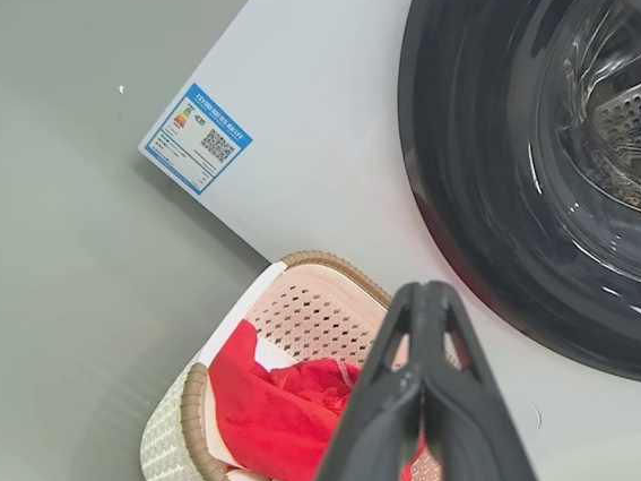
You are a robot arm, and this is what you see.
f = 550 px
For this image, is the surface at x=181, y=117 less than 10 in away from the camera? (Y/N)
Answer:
N
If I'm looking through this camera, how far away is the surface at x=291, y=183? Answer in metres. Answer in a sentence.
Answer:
In this image, the depth of the surface at x=291, y=183 is roughly 0.557 m.
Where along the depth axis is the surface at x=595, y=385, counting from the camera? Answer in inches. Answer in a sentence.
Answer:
The distance from the camera to the surface at x=595, y=385 is 21.6 in.
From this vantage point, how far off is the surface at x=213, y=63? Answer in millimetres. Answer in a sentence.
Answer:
The range from the camera to the surface at x=213, y=63 is 522 mm.
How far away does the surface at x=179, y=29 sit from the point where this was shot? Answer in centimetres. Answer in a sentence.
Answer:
The camera sees the surface at x=179, y=29 at a depth of 78.6 cm.
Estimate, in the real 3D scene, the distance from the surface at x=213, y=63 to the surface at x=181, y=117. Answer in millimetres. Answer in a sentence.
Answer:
As the crow flies, the surface at x=213, y=63 to the surface at x=181, y=117 is 71 mm.
